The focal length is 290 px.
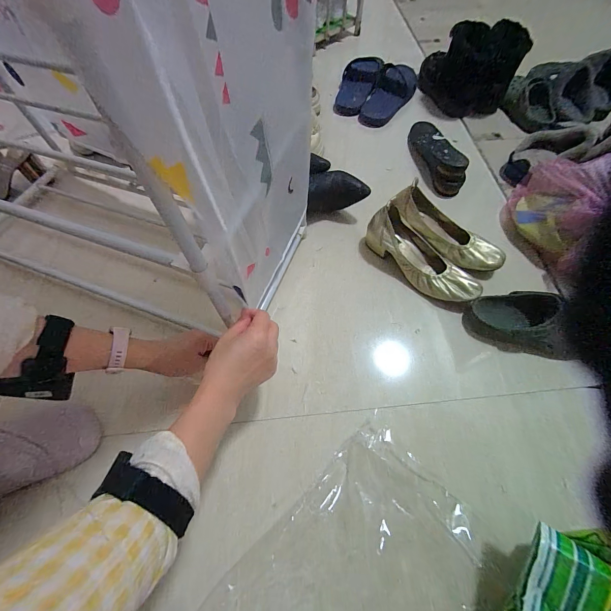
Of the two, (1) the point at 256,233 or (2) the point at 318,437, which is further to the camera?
(2) the point at 318,437

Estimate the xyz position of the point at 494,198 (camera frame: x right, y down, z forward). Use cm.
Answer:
(44.9, -25.5, 69.8)

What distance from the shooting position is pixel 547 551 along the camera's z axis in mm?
308

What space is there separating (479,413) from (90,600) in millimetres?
493

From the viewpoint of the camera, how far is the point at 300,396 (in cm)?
47.8

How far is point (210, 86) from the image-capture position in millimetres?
212

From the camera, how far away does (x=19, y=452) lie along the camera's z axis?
39.8 centimetres

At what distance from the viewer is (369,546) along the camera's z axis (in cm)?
38.7

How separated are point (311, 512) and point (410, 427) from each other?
18.8 centimetres

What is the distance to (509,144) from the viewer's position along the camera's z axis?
0.74 m

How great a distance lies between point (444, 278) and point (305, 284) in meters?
0.26

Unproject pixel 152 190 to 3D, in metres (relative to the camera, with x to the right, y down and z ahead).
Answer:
(-0.104, -0.078, 0.199)

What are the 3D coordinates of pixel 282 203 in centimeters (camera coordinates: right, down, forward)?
(-3.5, -15.4, 44.4)

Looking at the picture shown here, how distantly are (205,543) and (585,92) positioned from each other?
1.25m

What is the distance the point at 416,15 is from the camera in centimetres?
131.0

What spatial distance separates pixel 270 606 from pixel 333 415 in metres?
0.24

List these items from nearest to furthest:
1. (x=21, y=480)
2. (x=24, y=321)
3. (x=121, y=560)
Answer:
(x=121, y=560) < (x=24, y=321) < (x=21, y=480)

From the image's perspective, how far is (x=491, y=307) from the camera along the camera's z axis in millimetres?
520

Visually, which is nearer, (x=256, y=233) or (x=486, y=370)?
(x=256, y=233)

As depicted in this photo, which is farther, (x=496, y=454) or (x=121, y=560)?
(x=496, y=454)

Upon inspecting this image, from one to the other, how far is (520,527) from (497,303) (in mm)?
332

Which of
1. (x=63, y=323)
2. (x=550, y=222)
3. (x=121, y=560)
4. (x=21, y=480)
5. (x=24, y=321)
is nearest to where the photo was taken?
(x=121, y=560)

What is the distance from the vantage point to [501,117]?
79.8cm
